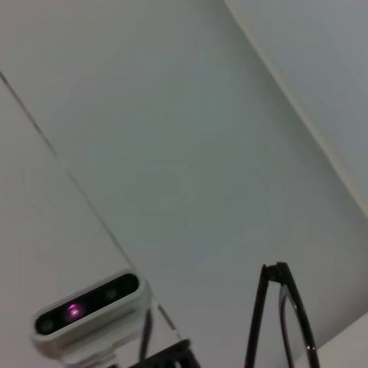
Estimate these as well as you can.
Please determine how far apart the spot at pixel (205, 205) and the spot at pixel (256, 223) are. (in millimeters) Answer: 87 mm
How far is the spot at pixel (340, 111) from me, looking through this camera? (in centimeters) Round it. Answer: 65 cm
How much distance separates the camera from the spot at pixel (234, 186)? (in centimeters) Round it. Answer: 72 cm
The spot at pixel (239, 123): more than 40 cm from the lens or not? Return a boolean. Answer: true
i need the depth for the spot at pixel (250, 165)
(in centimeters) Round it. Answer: 72 cm
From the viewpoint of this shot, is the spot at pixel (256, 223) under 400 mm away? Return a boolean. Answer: false
